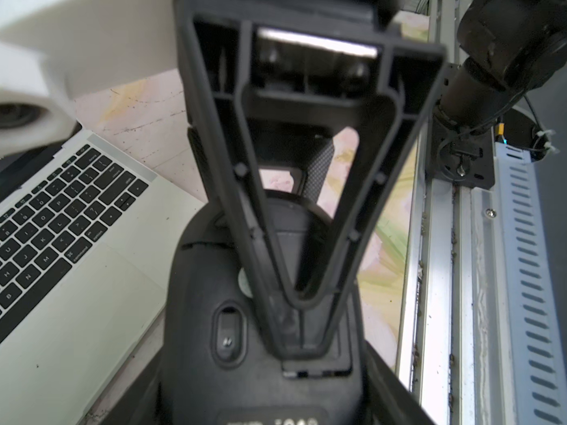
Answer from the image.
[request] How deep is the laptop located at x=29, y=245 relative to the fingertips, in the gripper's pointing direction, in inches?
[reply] 6.1
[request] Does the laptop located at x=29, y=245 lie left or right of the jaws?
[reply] left
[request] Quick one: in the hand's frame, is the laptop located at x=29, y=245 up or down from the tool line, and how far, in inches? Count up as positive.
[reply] -2.5
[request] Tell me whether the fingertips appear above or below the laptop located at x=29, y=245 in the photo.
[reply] below
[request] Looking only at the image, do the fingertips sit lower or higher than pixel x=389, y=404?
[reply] higher
